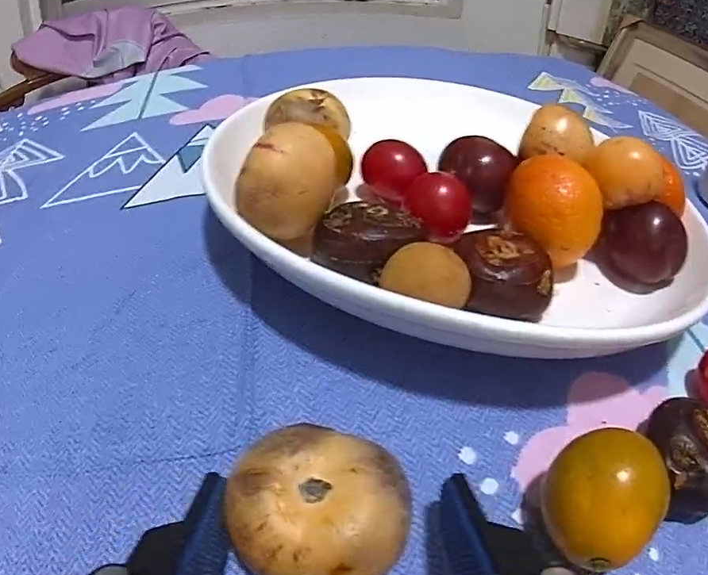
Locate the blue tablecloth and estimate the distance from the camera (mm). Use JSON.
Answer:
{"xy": [48, 398], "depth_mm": 146}

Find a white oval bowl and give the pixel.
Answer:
(603, 327)

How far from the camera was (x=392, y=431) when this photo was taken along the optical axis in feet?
0.481

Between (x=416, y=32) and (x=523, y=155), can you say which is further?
(x=416, y=32)

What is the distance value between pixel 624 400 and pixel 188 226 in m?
0.207

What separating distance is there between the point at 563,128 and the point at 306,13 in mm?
1179

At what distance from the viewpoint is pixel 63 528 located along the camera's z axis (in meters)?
0.111

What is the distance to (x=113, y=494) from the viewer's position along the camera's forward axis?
0.399 feet

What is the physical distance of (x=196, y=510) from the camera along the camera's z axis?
9.4 cm

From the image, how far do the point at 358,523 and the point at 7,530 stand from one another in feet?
0.358

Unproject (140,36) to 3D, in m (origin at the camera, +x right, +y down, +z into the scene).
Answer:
(-0.408, -0.515, 0.813)

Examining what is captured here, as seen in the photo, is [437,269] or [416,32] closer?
[437,269]

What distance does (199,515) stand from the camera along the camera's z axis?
92 mm

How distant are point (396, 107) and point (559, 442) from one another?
24.1 centimetres

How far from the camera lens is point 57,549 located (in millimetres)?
105

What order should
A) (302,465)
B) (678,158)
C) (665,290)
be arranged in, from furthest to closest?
(678,158), (665,290), (302,465)

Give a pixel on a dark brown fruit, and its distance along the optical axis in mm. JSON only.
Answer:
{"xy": [695, 458], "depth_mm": 117}

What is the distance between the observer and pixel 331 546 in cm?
9.1

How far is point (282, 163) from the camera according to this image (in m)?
0.164

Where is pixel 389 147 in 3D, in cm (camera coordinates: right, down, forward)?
(1.7, -6.6, 22.2)
